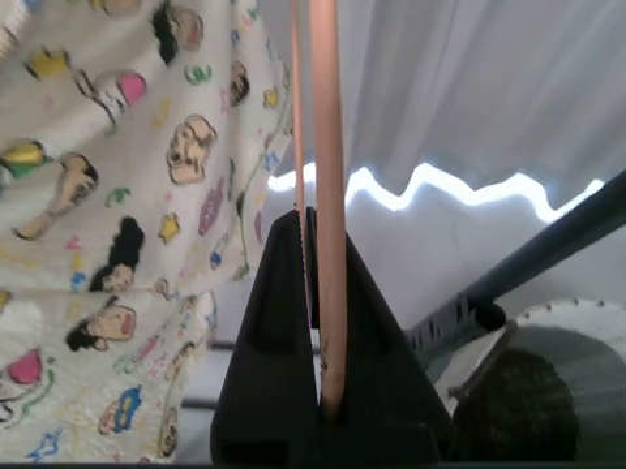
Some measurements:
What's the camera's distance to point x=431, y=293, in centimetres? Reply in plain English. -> Point x=431, y=293 is at a depth of 112.2cm.
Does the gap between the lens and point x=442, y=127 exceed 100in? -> no
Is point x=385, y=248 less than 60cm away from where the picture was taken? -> no
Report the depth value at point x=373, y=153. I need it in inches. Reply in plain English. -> Along the camera's viewing axis, point x=373, y=153 is 43.8in out.
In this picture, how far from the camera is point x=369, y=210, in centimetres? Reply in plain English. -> The depth of point x=369, y=210 is 119.1cm.
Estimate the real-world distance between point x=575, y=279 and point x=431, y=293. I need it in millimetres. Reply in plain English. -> Between point x=575, y=279 and point x=431, y=293, the distance is 386mm.
